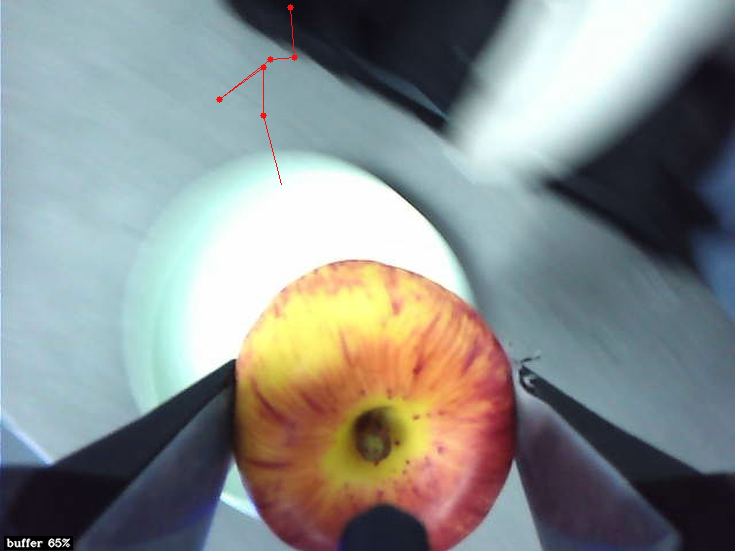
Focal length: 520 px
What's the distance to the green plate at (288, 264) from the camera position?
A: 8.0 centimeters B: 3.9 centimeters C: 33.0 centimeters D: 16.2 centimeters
C
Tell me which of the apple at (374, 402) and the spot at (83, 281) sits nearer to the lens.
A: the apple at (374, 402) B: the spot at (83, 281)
A
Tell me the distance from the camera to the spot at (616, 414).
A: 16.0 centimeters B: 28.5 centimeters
B
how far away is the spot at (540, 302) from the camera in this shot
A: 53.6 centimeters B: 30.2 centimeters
B
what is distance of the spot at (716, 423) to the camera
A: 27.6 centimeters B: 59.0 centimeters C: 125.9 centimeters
A
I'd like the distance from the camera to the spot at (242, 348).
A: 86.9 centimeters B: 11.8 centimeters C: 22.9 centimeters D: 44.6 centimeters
B
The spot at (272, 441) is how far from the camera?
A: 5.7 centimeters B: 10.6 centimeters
B
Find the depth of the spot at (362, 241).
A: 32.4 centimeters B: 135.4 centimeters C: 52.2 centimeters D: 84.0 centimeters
A
